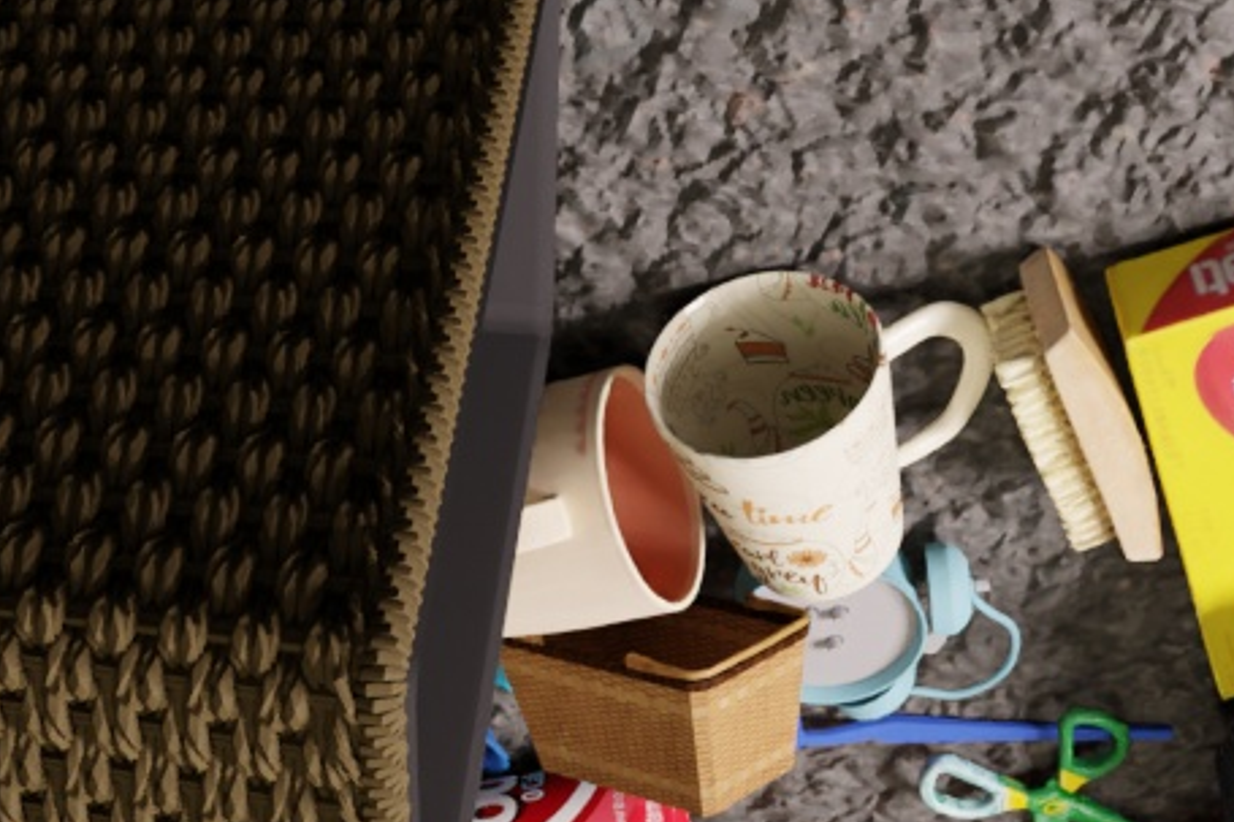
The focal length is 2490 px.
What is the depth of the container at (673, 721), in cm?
89.2
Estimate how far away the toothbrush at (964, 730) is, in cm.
102.0
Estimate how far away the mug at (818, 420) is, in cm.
85.7
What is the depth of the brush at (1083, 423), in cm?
86.7
